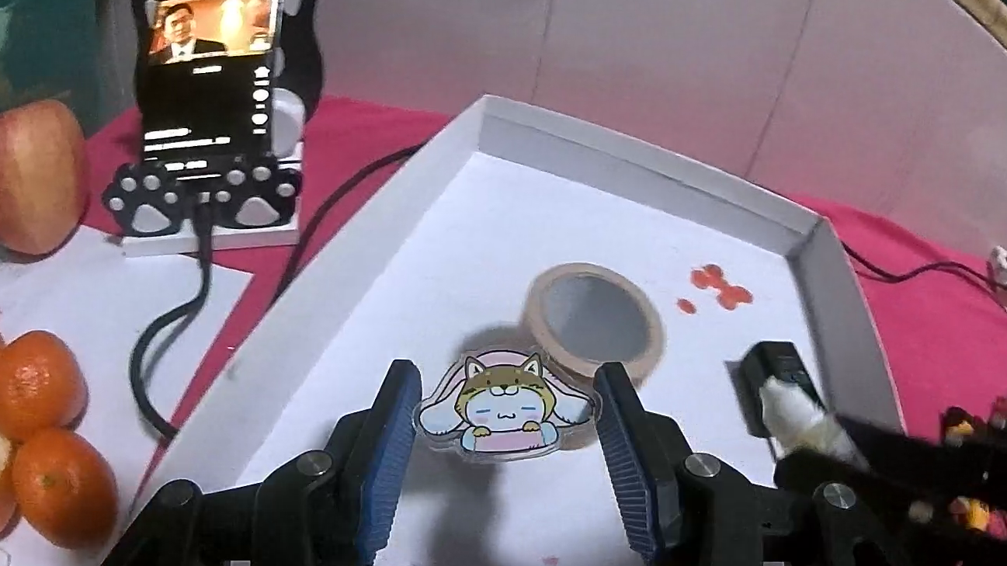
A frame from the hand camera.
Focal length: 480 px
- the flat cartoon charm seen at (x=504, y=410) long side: 4.1 cm.
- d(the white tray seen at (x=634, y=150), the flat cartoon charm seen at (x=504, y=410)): 23.0 cm.
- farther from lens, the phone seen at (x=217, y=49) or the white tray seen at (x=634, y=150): The white tray.
